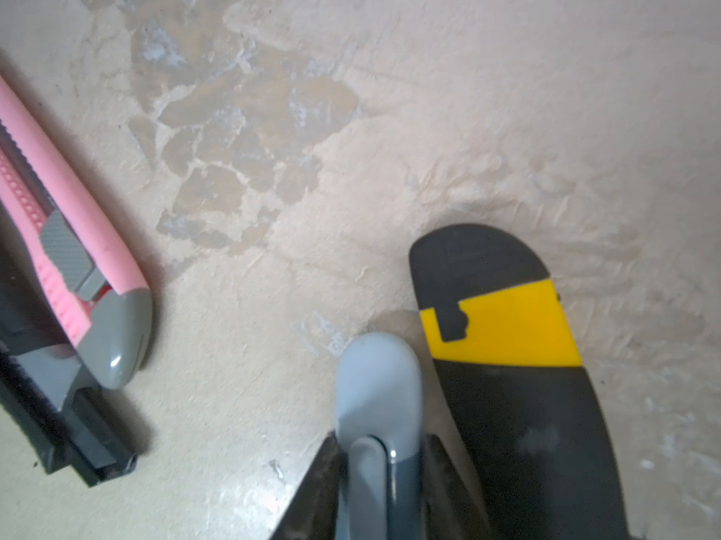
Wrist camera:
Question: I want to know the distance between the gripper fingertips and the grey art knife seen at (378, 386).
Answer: 2.4 cm

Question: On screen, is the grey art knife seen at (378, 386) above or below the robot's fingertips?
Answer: above

